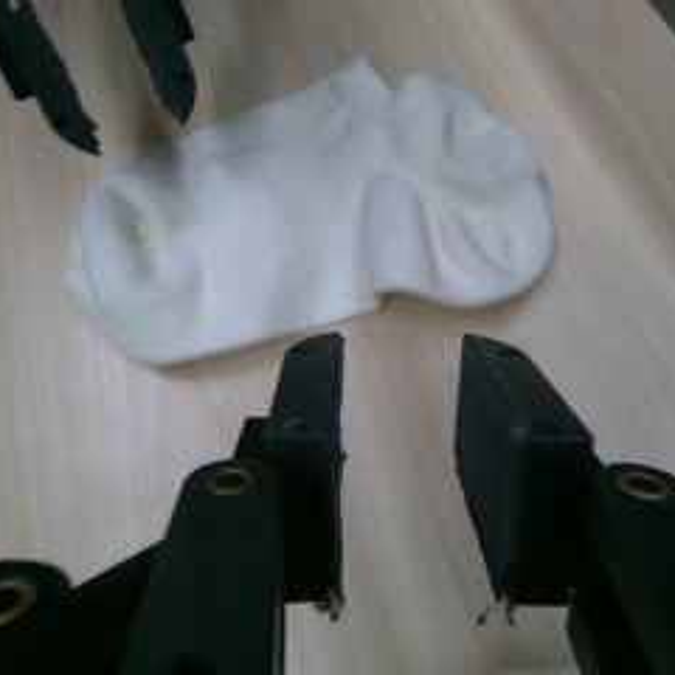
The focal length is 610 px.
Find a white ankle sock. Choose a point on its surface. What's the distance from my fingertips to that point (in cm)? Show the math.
Where the fingertips would meet: pixel (387, 372), depth ~ 11.2 cm
White ankle sock: pixel (307, 212), depth ~ 19.2 cm
Forward = object depth - fingertip depth = 19.2 - 11.2 = 8.0 cm
Right of the fingertips ~ -1.9 cm
Down from the fingertips ~ -4.6 cm
Total distance = sqrt(forward**2 + right**2 + down**2) = sqrt(8.0**2 + (-1.9)**2 + (-4.6)**2) = 9.4 cm
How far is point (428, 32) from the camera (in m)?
0.212
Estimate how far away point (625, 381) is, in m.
0.165
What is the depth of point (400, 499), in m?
0.160
